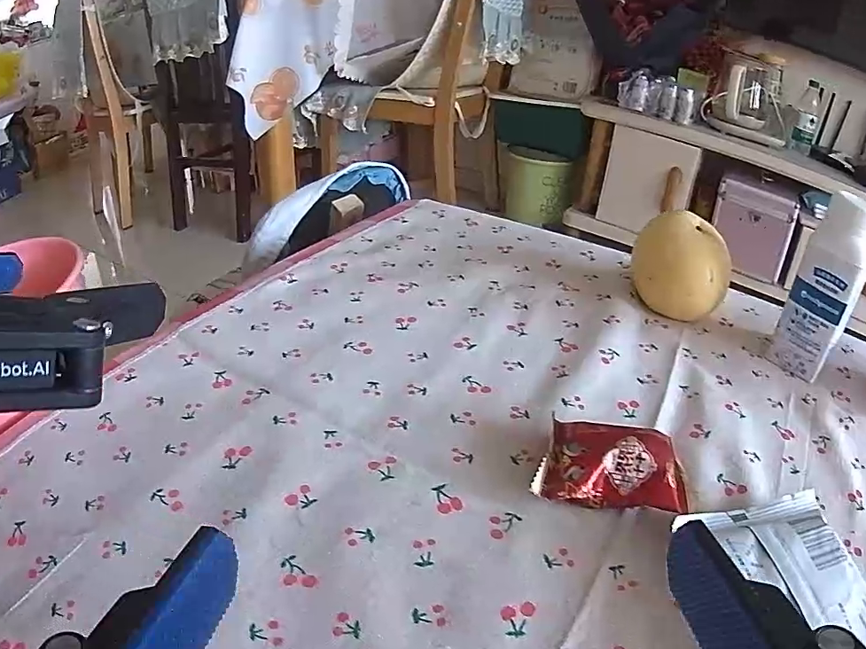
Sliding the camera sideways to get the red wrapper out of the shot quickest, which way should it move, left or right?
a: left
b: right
a
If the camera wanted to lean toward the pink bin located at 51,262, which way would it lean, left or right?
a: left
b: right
a
